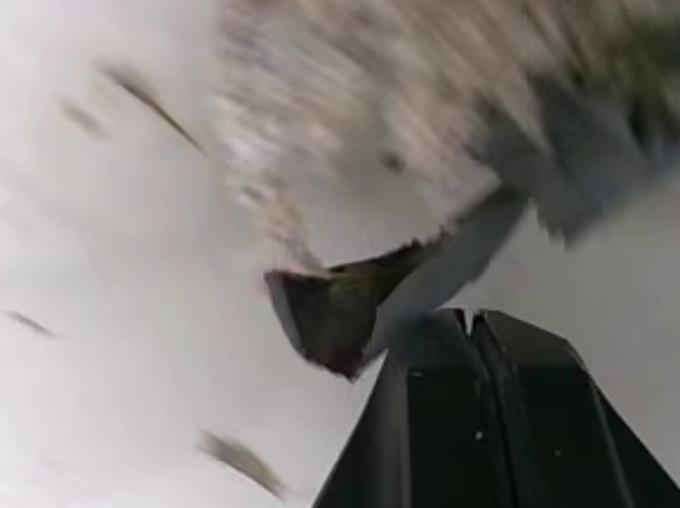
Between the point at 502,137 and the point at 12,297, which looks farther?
the point at 12,297

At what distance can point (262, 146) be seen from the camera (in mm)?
100

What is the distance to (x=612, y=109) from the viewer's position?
3.80 inches

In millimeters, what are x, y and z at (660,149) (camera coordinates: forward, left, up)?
(102, -36, 12)

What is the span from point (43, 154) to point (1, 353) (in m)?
0.03

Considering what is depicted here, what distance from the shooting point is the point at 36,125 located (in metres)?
0.14

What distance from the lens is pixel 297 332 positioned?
10.7 centimetres

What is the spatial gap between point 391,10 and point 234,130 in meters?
0.02

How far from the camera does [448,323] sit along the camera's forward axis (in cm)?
9.8

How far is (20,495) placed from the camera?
141 mm

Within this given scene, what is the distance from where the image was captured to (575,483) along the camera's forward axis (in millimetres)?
68

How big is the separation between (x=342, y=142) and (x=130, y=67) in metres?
0.06

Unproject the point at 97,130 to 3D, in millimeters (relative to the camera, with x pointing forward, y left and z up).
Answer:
(142, 37, 19)

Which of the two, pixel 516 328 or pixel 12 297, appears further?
pixel 12 297

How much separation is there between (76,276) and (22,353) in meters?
0.01

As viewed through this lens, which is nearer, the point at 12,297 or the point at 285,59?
the point at 285,59

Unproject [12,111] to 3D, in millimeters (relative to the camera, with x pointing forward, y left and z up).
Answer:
(144, 50, 22)

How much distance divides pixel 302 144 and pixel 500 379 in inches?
1.32

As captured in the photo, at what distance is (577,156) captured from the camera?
0.319ft

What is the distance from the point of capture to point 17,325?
142mm

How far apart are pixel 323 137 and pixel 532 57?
0.02 m
